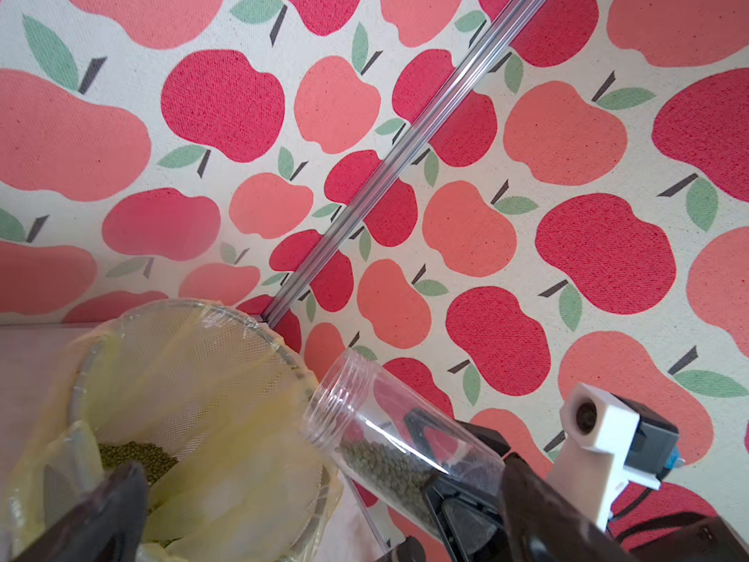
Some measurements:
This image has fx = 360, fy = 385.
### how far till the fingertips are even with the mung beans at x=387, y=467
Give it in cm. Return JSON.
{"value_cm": 7.5}

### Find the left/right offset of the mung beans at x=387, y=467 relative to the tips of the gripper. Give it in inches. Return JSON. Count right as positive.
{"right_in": 1.4}

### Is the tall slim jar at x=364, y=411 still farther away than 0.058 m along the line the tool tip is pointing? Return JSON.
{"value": true}

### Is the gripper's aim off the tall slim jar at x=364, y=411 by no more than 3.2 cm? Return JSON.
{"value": false}

